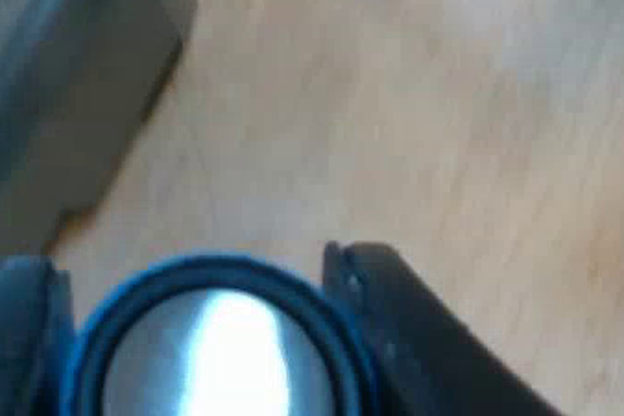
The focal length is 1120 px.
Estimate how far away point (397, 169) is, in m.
0.309
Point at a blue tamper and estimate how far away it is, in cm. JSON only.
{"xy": [213, 396], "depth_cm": 8.9}
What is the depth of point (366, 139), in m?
0.315
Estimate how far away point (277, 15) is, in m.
0.343
